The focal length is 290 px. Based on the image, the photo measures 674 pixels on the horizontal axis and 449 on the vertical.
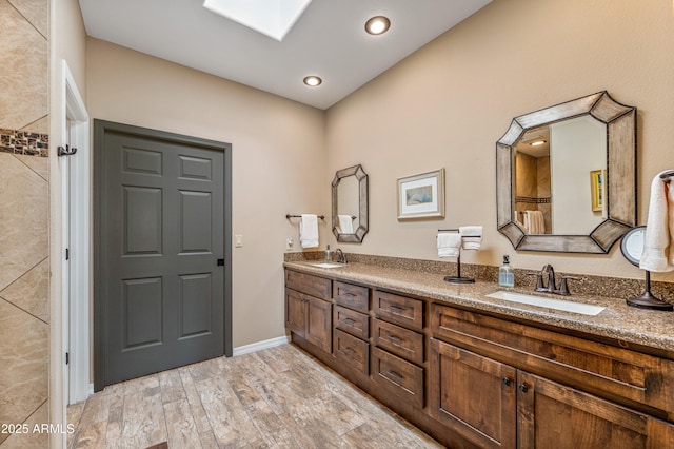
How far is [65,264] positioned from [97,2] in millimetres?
1791

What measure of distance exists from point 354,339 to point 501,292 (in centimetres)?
110

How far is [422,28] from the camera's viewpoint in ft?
7.34

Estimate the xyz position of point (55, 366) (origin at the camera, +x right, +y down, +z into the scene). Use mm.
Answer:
(-1276, 641, 1323)

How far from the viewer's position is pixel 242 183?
300 cm

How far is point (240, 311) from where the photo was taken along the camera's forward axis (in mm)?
2961

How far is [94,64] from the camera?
231 centimetres

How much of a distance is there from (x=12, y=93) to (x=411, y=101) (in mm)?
2485

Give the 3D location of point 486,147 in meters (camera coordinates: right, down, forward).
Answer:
(1.04, -0.54, 2.04)

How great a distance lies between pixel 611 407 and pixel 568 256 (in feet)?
2.76

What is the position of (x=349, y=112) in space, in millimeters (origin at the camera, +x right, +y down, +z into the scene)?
(136, -1261, 3285)

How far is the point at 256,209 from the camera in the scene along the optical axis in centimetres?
309

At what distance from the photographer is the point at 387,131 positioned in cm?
280

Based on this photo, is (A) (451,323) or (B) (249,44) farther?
(B) (249,44)

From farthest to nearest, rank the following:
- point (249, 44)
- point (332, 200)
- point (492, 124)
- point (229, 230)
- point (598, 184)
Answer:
1. point (332, 200)
2. point (229, 230)
3. point (249, 44)
4. point (492, 124)
5. point (598, 184)

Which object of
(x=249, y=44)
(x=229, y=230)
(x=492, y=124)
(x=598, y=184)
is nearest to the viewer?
(x=598, y=184)

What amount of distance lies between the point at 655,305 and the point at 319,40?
263 cm

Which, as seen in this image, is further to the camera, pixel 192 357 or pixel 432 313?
pixel 192 357

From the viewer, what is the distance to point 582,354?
112 centimetres

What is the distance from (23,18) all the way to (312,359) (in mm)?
2920

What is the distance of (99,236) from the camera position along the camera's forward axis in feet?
7.52

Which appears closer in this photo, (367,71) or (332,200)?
(367,71)

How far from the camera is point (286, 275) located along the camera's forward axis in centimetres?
323
